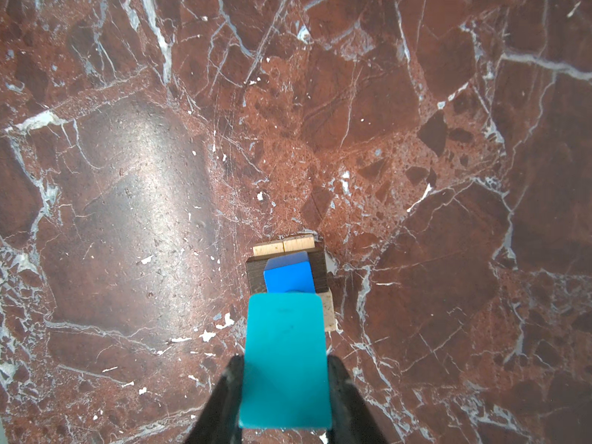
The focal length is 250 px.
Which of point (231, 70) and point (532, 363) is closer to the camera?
point (231, 70)

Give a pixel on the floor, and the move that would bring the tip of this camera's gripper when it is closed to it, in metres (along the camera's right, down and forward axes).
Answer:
(135,184), offset (-0.131, -0.081, 0.113)

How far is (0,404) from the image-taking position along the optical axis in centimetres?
22.4

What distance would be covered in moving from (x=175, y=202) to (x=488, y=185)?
0.26 metres

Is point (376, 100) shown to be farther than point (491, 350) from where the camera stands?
No

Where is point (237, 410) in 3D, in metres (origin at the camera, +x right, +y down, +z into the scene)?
(-0.018, 0.054, 0.075)

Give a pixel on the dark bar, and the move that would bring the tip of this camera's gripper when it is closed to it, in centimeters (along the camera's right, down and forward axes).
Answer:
(254,275), offset (-2.5, -1.4, 9.3)

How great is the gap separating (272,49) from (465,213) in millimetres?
201

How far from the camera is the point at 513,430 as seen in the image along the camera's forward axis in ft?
0.77

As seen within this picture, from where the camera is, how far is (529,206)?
21.6 cm

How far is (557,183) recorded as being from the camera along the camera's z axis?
0.704 ft

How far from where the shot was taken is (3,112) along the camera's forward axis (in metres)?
0.20

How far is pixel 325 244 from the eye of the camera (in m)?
0.22

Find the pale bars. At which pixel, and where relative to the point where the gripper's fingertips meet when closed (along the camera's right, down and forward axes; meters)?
(283, 245), offset (-0.004, -0.033, 0.107)

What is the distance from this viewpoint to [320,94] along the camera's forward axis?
0.20 m

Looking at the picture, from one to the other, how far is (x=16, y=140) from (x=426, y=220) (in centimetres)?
35.5

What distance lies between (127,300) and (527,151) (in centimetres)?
35.7

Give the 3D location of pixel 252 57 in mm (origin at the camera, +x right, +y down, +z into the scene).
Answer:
(-35, -123, 200)

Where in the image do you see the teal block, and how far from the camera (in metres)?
[285, 361], 0.088 metres

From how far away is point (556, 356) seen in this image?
229 millimetres
